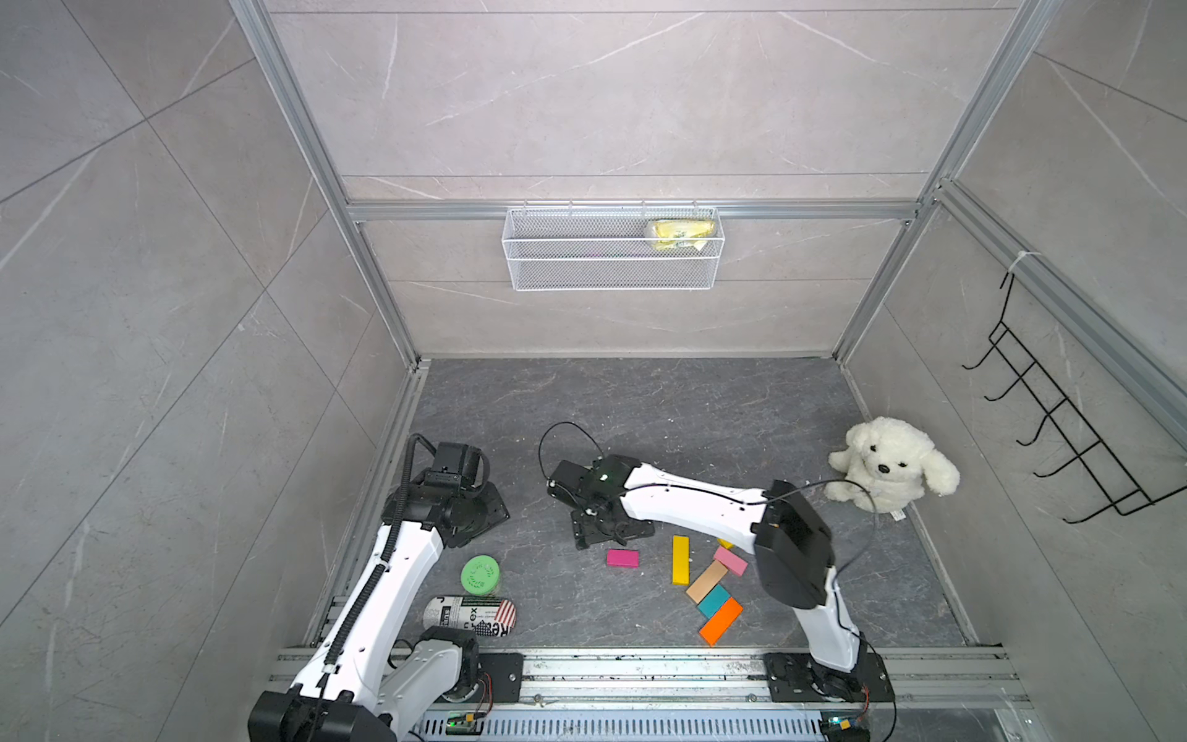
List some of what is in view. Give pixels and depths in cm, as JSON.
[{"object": "yellow block", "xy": [680, 551], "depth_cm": 87.8}, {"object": "magenta block", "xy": [622, 559], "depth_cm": 87.4}, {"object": "pink block", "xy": [726, 557], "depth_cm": 87.5}, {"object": "green lid jar", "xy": [480, 573], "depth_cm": 82.0}, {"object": "teal block", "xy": [716, 600], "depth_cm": 82.3}, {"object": "white wire basket", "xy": [646, 251], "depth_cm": 90.8}]
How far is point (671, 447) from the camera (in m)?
1.048
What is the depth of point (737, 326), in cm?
120.3
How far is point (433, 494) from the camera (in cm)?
55.5
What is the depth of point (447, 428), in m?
1.090
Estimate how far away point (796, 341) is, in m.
1.241
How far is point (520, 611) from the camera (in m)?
0.824
